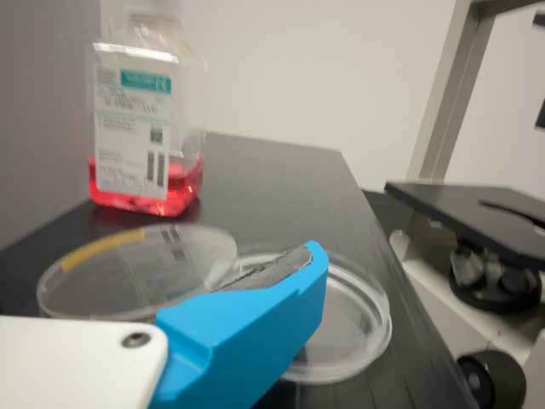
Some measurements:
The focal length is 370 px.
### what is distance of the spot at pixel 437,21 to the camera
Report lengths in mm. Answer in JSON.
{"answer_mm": 936}

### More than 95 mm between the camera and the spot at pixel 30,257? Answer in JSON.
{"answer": true}

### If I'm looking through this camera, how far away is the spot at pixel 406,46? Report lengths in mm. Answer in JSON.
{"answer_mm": 960}

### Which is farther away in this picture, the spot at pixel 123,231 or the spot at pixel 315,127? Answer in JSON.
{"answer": "spot at pixel 315,127"}

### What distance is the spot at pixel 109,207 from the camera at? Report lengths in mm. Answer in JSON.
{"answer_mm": 294}

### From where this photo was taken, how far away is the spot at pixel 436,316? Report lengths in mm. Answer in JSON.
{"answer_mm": 362}

